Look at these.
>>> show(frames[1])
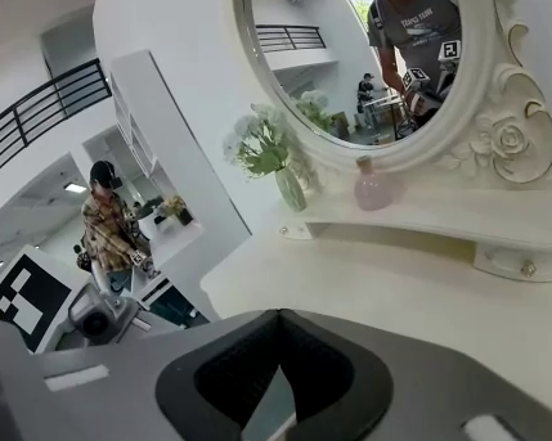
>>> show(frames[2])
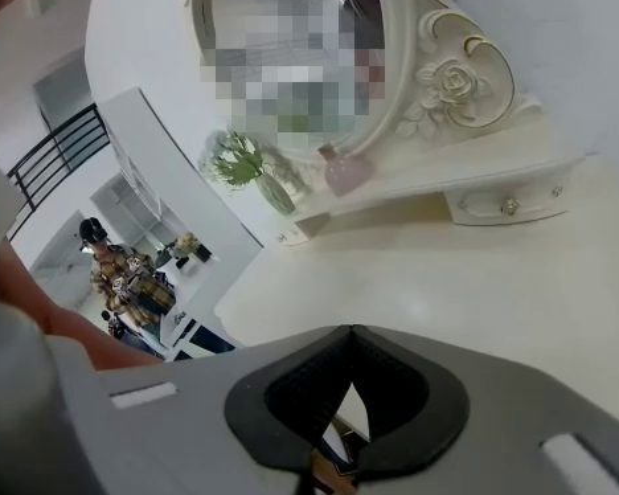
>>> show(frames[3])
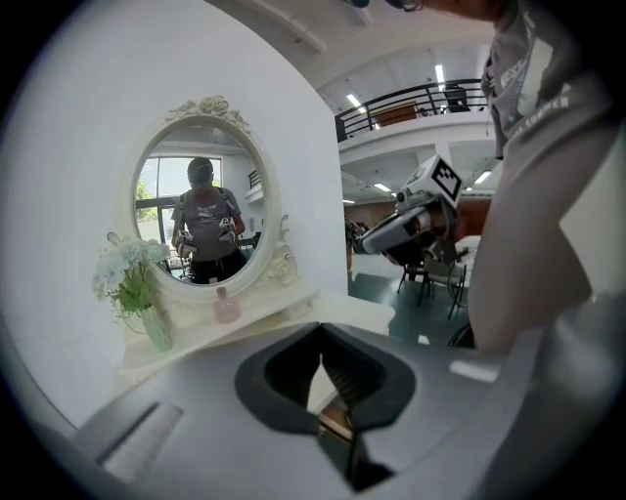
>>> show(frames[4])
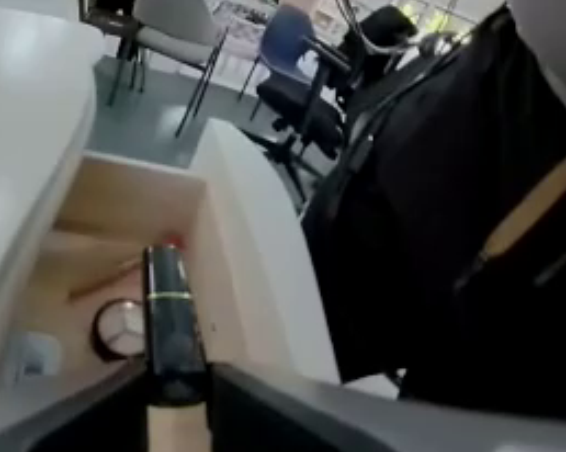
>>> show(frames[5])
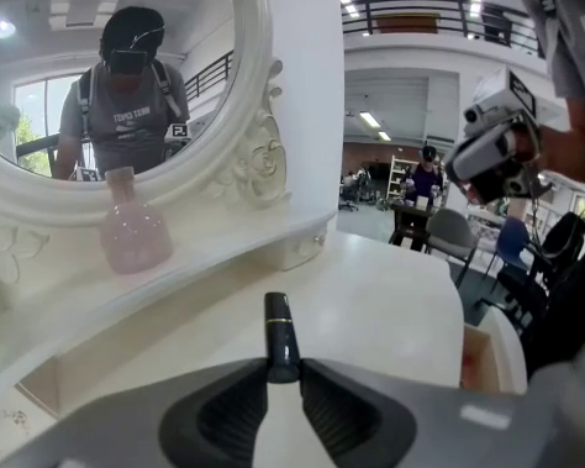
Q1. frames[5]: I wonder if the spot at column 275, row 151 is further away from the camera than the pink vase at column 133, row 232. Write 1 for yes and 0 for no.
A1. 1

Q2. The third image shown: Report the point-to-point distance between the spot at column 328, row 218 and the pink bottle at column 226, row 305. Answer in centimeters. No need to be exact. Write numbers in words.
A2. seventy-four centimetres

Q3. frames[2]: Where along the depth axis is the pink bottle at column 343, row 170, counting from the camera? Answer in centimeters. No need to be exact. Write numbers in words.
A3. thirty-eight centimetres

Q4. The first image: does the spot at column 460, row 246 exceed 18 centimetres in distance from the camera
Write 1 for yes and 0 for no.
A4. 1

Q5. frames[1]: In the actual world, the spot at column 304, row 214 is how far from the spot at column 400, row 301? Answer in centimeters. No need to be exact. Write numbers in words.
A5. thirty-one centimetres

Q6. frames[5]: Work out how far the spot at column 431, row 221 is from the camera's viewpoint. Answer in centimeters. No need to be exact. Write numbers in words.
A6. one hundred forty-seven centimetres

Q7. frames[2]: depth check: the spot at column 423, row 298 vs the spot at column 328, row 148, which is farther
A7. the spot at column 328, row 148

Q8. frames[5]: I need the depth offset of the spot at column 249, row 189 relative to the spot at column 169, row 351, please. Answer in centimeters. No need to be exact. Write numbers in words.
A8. twenty-one centimetres

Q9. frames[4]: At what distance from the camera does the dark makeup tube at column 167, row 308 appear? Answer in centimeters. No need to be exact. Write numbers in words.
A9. eleven centimetres

